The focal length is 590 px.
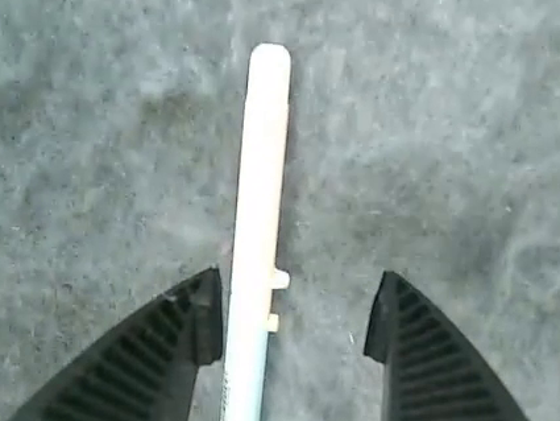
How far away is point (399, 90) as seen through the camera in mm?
170

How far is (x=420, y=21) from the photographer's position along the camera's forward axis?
0.546 ft

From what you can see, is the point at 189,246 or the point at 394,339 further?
the point at 189,246

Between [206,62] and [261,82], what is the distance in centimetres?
1.9

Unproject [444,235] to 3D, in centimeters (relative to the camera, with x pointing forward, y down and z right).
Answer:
(17.9, 0.7, 4.9)

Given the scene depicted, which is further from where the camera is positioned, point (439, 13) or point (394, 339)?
point (439, 13)

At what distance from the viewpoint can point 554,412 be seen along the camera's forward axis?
0.629ft

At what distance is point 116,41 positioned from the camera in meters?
0.165

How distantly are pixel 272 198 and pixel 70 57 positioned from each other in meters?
0.069

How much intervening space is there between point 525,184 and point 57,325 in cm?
14.7

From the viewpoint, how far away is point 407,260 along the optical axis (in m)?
0.181

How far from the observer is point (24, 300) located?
180 mm

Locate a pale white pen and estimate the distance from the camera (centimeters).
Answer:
(260, 275), 16.8 centimeters

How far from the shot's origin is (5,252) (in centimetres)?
17.7

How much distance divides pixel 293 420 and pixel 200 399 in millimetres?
30

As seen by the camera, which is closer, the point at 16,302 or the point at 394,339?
the point at 394,339

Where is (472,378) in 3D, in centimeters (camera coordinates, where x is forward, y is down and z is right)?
(10.0, 2.8, 3.2)

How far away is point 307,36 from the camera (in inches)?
6.55
